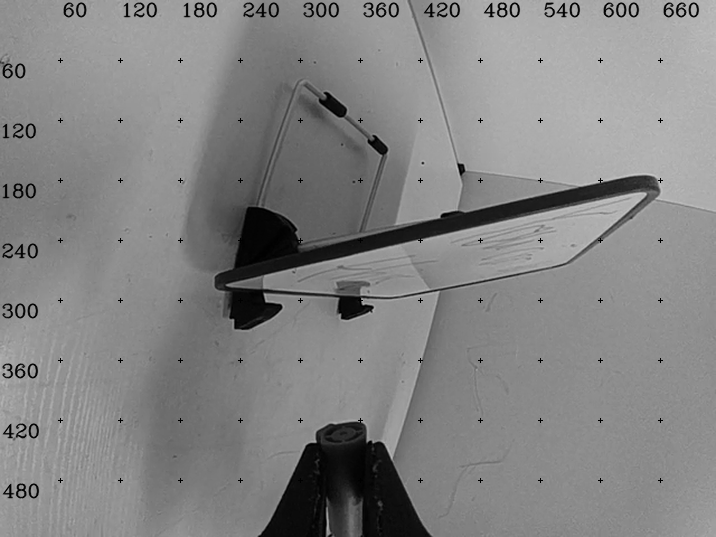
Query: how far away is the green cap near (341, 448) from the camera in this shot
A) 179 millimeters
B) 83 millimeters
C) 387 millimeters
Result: B
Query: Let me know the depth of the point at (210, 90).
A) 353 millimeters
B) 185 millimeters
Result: B
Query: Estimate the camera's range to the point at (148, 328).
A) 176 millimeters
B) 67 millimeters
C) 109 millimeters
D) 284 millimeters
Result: A
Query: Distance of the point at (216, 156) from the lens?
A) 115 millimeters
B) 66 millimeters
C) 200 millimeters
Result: C
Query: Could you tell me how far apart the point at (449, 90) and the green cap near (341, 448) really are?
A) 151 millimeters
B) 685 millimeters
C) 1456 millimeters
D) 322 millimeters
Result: B
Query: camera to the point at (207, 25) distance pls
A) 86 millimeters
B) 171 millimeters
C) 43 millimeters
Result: B
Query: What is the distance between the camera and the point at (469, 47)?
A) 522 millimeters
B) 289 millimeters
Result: A
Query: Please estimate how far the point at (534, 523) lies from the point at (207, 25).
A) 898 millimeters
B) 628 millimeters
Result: A
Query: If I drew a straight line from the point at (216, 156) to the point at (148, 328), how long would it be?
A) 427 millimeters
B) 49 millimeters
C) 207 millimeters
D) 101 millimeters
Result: D
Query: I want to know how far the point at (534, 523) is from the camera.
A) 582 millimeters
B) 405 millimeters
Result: A
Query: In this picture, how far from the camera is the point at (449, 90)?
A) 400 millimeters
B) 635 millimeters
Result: B
